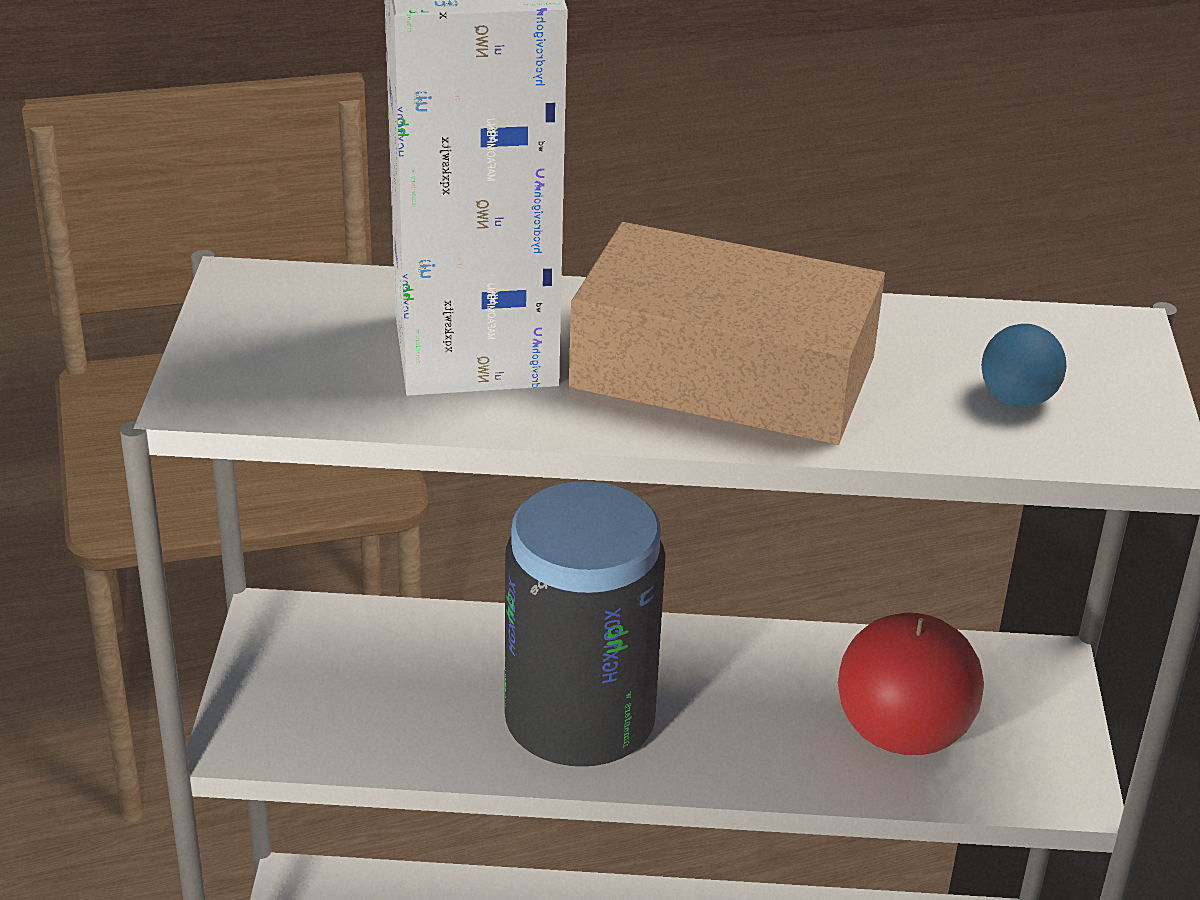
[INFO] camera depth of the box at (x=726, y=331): 0.94 metres.
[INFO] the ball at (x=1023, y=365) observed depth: 0.96 metres.
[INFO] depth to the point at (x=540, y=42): 0.88 metres.
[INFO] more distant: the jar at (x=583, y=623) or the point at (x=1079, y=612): The point at (x=1079, y=612).
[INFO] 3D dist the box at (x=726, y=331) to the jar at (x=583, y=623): 0.18 metres.
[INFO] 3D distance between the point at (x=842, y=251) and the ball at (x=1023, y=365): 3.01 metres.
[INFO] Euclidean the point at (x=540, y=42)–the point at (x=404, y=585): 1.76 metres.
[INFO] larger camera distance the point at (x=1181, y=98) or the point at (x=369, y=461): The point at (x=1181, y=98).
